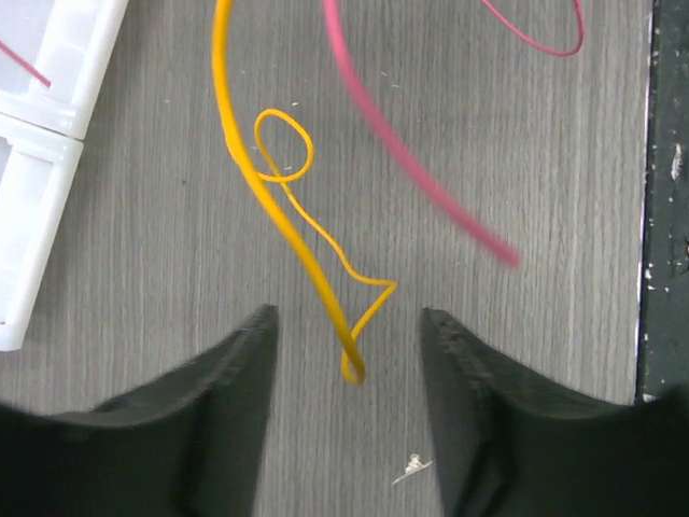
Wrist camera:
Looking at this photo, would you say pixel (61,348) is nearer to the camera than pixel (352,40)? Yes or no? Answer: No.
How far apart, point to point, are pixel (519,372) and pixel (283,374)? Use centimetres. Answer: 17.7
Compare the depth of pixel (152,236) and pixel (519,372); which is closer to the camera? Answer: pixel (519,372)
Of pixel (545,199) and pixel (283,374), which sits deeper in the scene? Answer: pixel (283,374)
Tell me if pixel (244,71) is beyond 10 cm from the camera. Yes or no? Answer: Yes.
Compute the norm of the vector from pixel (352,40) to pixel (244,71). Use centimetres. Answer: 6.2
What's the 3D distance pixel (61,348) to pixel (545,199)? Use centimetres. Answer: 28.8
